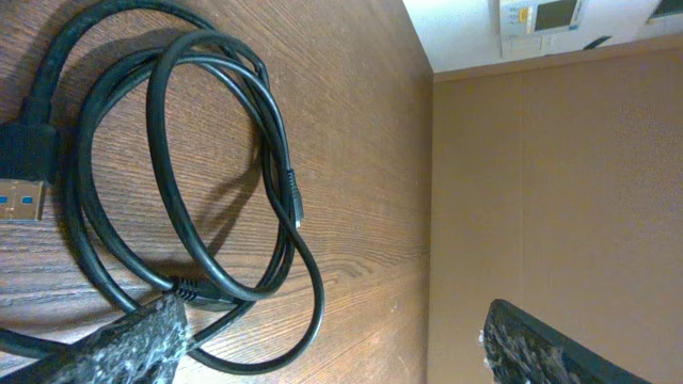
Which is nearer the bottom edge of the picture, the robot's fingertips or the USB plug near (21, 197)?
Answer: the robot's fingertips
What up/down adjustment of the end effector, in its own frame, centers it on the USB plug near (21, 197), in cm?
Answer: 2.2 up
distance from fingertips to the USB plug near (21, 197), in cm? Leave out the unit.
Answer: 10.9
